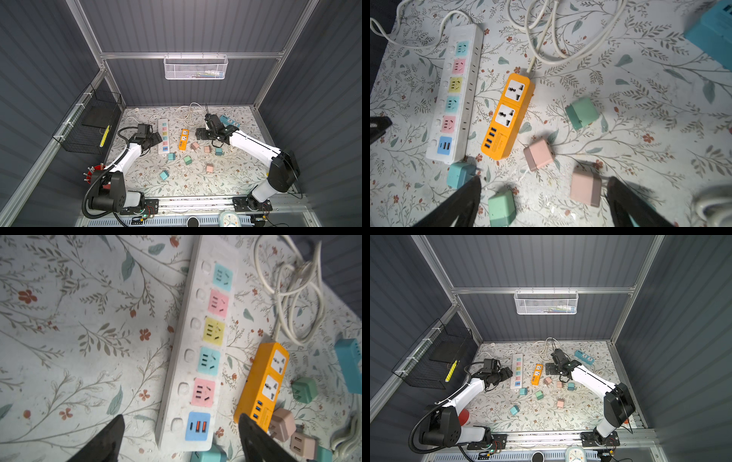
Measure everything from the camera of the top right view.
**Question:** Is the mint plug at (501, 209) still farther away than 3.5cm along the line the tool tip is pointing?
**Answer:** Yes

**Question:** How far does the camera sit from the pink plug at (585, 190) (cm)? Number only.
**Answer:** 19.7

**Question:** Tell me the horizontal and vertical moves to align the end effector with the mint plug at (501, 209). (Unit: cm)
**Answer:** left 7.8; down 15.6

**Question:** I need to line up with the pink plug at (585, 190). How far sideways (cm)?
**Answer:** right 6.2

